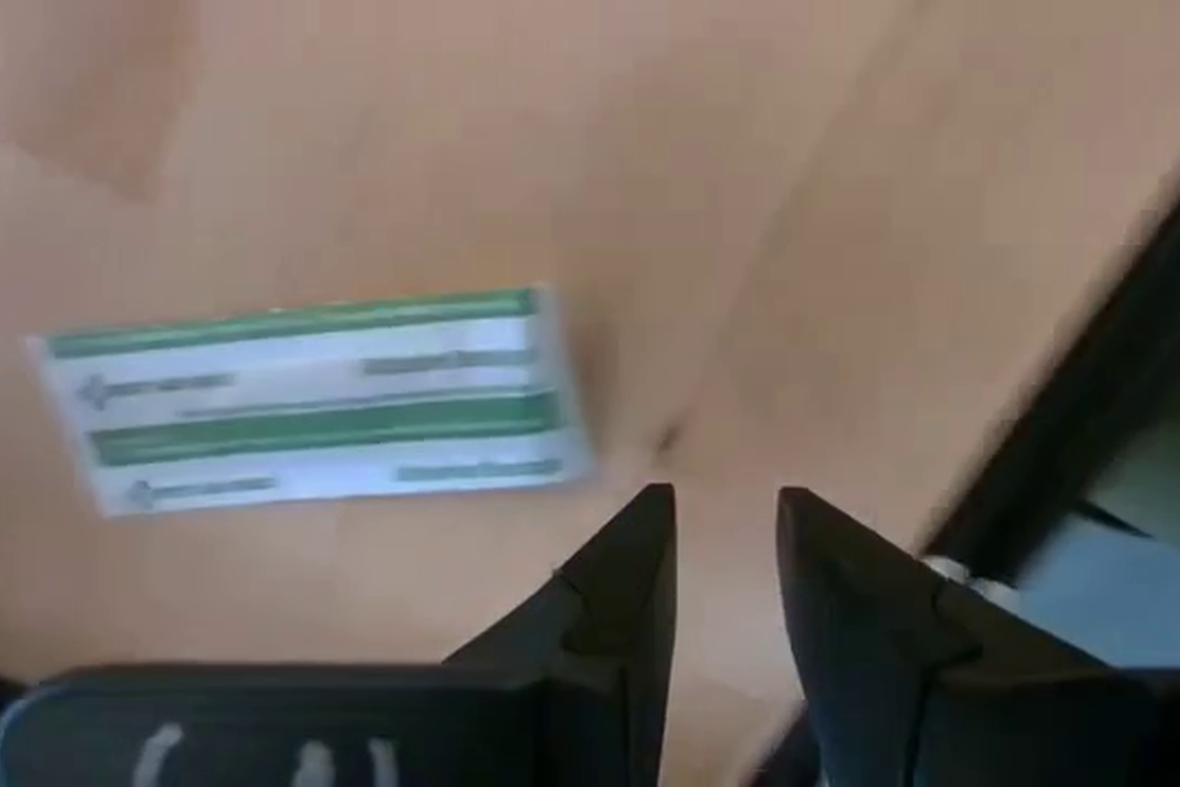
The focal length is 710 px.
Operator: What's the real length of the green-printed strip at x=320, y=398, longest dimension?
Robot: approx. 90 millimeters
